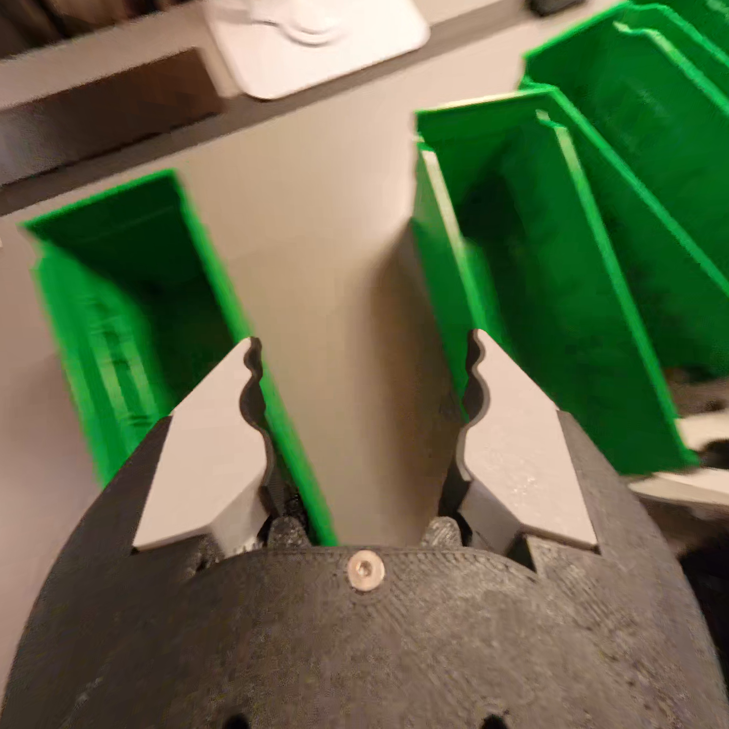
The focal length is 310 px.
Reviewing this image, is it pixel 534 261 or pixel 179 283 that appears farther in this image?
pixel 179 283

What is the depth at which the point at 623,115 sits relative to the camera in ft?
0.900

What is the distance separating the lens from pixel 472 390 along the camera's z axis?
4.09 inches

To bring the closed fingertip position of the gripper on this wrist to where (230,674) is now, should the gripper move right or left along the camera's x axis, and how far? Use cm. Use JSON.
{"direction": "left", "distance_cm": 1.8}

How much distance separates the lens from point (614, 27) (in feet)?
0.826

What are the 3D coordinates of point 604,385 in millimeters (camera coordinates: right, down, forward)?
(173, 15, 221)

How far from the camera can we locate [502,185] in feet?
0.946

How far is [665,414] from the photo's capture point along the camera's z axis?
0.183 m

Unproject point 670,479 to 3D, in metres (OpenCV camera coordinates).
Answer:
(0.207, 0.078, 0.207)

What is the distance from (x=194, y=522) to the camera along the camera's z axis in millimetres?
61

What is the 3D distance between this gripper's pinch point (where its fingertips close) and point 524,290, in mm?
218

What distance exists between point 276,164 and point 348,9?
0.723 feet

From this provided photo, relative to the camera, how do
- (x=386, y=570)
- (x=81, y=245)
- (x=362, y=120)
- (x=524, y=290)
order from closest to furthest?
1. (x=386, y=570)
2. (x=81, y=245)
3. (x=524, y=290)
4. (x=362, y=120)

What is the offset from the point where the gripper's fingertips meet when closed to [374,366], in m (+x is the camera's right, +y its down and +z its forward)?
(0.010, 0.018, 0.138)

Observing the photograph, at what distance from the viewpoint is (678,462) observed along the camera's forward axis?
18.5 cm

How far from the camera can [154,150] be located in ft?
1.077

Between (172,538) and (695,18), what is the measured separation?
55.2 cm

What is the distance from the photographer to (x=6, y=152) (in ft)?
1.061

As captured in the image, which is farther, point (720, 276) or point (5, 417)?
point (5, 417)

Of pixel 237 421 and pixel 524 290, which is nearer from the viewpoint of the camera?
pixel 237 421

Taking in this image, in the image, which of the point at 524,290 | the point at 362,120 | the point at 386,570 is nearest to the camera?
the point at 386,570

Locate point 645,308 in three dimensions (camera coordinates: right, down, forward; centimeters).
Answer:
(23.9, -4.8, 26.0)

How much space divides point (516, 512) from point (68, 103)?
551 mm

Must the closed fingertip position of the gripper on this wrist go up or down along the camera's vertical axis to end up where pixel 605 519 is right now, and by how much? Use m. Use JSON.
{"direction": "down", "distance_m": 0.047}

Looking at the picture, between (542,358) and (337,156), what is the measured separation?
0.296 meters

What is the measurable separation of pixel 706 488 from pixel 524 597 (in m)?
0.252

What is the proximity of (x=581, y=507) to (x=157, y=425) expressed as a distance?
0.104 m
